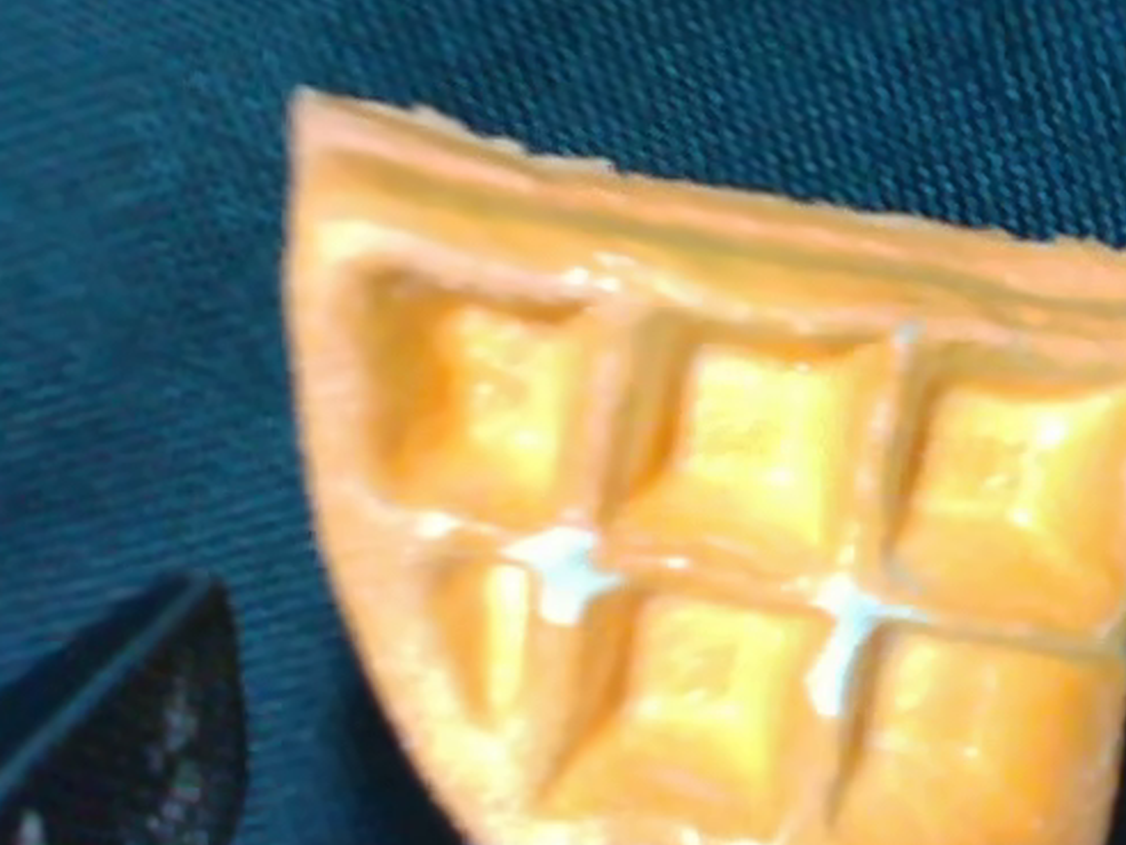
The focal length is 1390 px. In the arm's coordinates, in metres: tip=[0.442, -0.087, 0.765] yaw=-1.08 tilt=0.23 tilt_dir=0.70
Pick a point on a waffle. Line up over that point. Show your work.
Waffle: pixel (733, 507)
Spot straight below the gripper: (754, 661)
Offset right in the picture ≈ -0.002 m
Offset up in the picture ≈ 0.015 m
Picture right, in the arm's axes = (cos(yaw), sin(yaw)) = (cos(-1.08), sin(-1.08)) = (0.471, -0.882)
Picture up, in the arm's axes = (-sin(yaw), cos(yaw)) = (0.882, 0.471)
Move = offset right × picture right + offset up × picture up = -0.002 × (0.471, -0.882) + 0.015 × (0.882, 0.471) = (0.012, 0.009) m
Target = tip + move = (0.442, -0.087) + (0.012, 0.009) = (0.454, -0.078) m
Distance to move = √(0.012² + 0.009²) = 0.015 m
Lined up before the move (within 0.02 m)? 0.015 < 0.02, so yes
